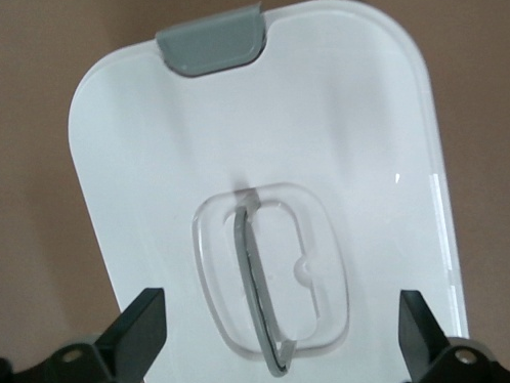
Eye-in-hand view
From the wrist camera view, is the grey clip at 223,41 on the gripper's left side?
[A] Yes [B] No
Answer: [A] Yes
From the wrist camera view, is the lid on the gripper's left side?
[A] Yes [B] No
Answer: [A] Yes
What's the distance between the gripper's fingertips and the thin grey handle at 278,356?
[A] 12cm [B] 21cm
Answer: [A] 12cm
How far does the hand have to reach forward to get level with the lid?
[A] 9cm [B] 15cm
Answer: [A] 9cm
How far does the grey clip at 223,41 lie from the point of view of this shot?
[A] 37cm [B] 22cm
Answer: [B] 22cm
